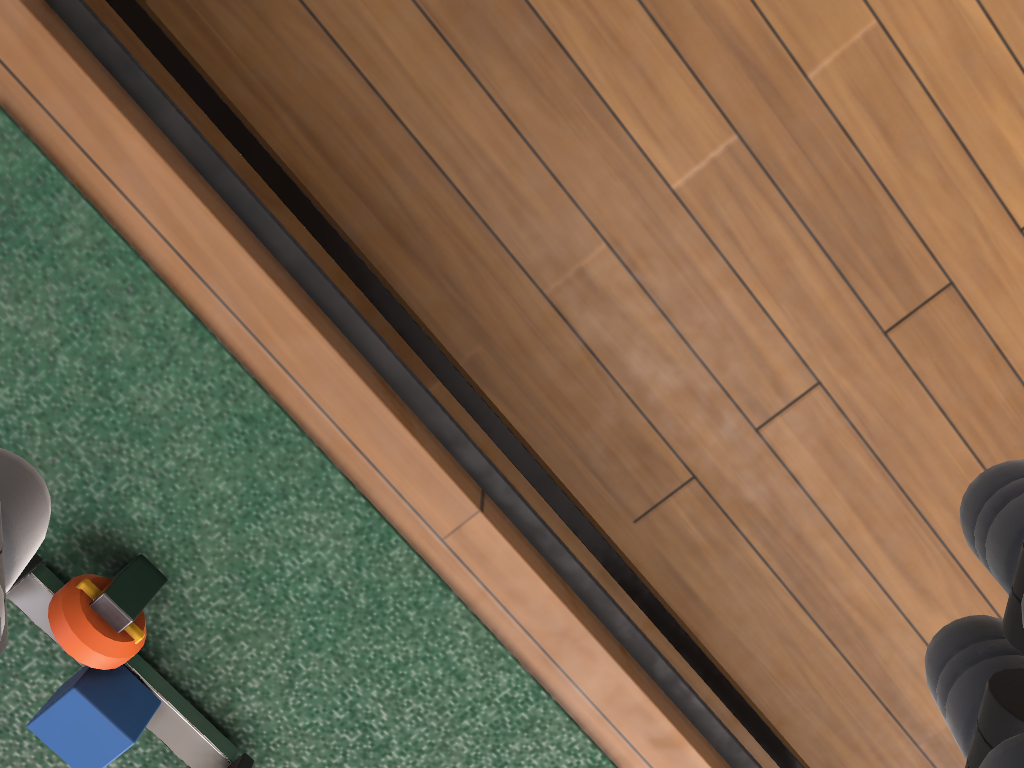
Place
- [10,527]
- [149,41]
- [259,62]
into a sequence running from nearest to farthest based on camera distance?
[10,527] → [149,41] → [259,62]

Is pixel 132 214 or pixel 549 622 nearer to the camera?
pixel 132 214

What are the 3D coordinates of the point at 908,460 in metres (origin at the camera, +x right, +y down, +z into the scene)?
(0.676, 0.130, 1.440)

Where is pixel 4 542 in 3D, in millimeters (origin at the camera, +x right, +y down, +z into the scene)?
(-79, 25, 131)

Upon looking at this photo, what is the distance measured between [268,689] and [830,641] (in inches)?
45.54

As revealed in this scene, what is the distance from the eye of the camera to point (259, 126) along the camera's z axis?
1307mm

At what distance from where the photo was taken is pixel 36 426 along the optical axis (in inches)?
25.01

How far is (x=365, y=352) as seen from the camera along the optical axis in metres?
0.67

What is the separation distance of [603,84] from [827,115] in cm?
35.0

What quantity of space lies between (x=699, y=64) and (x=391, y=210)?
1.719 feet

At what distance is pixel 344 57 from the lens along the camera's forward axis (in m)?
1.28

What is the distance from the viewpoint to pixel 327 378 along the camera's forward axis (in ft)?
2.08

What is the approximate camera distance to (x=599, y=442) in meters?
1.43

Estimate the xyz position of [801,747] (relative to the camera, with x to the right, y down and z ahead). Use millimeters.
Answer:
(540, 678, 1576)

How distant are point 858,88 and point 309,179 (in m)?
0.86

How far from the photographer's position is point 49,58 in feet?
1.90

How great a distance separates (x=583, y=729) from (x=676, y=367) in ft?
2.60

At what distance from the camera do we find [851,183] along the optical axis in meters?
1.33

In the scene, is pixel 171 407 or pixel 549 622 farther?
pixel 549 622

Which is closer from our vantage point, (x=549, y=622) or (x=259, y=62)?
(x=549, y=622)

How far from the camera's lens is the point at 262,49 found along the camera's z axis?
50.41 inches

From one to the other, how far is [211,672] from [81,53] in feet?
1.58

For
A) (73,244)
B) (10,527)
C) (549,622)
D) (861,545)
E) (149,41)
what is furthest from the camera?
(861,545)
